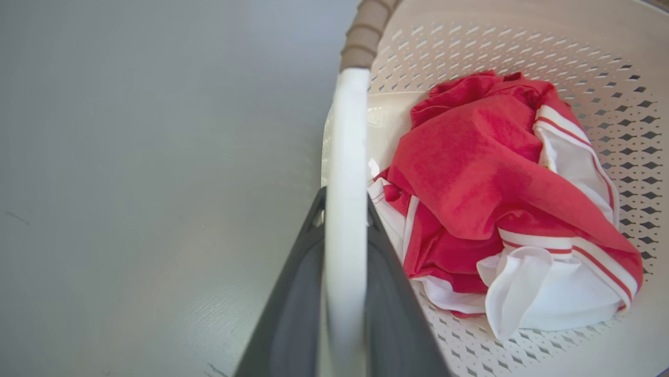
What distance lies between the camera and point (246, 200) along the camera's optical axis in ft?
0.709

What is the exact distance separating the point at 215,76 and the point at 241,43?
0.117ft

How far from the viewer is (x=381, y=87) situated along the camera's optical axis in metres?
0.183

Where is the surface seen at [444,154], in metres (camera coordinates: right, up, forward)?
(0.070, 0.016, 0.160)

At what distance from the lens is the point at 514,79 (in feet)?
0.600

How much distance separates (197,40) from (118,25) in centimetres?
5.8

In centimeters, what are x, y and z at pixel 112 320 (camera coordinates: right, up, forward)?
(-17.3, -11.0, 19.0)

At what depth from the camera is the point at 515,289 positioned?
0.160 meters

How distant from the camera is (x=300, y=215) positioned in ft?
0.741

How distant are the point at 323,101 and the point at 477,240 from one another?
0.164 metres

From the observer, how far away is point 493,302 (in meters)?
0.165

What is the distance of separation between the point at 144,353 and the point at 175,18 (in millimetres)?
270

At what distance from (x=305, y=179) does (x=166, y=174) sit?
0.110 m

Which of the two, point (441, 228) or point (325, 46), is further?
point (325, 46)

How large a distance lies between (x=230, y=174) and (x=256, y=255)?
7.3 centimetres

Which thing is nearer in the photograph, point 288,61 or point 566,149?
point 566,149

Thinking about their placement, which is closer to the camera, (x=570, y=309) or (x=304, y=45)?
(x=570, y=309)

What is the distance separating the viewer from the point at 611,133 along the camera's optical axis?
0.623 feet

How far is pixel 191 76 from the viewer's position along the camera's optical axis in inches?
7.98

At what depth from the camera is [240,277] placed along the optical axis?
216mm

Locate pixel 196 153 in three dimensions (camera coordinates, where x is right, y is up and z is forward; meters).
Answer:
(-0.111, 0.022, 0.205)
